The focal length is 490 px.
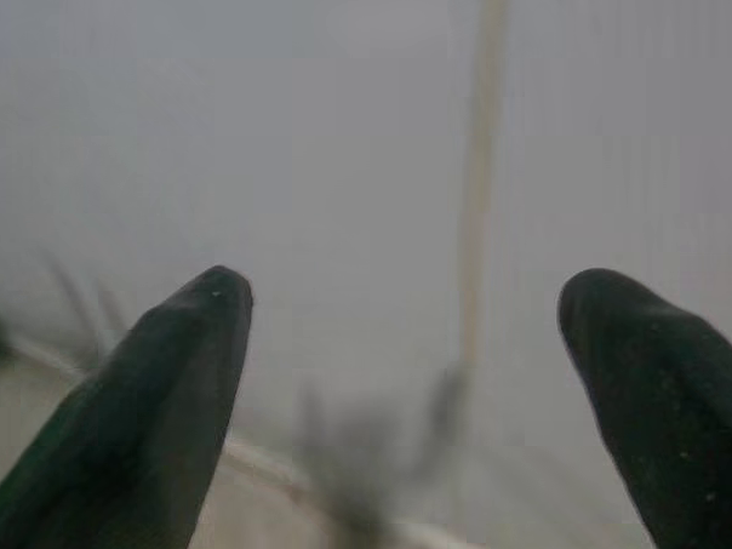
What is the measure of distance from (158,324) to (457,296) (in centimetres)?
13.1

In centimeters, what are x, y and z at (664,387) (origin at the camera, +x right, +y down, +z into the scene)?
(4.1, 1.6, 6.8)

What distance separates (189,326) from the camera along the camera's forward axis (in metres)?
0.073

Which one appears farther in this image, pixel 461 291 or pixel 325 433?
pixel 325 433

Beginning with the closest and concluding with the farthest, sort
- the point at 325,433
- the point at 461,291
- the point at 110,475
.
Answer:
1. the point at 110,475
2. the point at 461,291
3. the point at 325,433

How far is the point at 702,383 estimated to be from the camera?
0.205ft

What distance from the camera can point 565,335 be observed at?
10.2cm

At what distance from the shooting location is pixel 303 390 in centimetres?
32.8

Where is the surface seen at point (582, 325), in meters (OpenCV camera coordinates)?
(0.041, 0.010, 0.092)

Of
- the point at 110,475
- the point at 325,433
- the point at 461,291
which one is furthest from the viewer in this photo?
the point at 325,433

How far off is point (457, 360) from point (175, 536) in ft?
0.525

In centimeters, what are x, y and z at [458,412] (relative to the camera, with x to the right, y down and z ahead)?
(4.8, 7.1, 25.4)

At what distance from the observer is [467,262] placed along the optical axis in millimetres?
175

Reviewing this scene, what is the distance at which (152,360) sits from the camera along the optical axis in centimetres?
6.6

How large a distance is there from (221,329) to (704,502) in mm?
70

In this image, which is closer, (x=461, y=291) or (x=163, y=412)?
(x=163, y=412)

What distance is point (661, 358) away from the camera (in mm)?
69

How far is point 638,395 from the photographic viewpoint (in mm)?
75

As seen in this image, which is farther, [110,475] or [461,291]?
[461,291]

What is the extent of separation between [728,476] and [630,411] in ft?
0.067

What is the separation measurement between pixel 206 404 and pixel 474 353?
150 mm

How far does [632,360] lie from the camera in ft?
0.246

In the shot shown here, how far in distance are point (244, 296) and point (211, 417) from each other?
0.082ft
